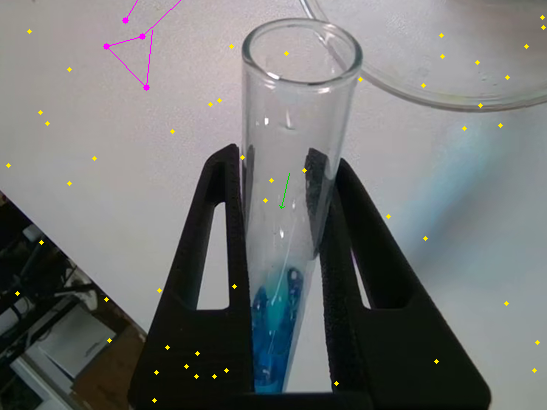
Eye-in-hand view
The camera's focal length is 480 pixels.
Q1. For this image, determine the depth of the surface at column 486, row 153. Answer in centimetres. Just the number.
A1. 17

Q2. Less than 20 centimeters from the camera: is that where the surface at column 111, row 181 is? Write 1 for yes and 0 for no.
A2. 0

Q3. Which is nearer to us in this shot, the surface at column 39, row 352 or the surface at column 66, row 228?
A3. surface at column 66, row 228

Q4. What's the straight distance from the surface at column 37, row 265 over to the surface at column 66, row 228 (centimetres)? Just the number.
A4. 104

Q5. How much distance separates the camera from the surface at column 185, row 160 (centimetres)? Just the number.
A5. 27

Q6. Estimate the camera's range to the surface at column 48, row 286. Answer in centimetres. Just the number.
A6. 135

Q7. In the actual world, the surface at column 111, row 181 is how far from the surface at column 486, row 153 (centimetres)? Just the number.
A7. 24

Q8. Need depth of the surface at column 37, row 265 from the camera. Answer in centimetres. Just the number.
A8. 131

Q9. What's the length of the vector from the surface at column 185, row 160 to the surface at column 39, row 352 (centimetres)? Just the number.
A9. 266

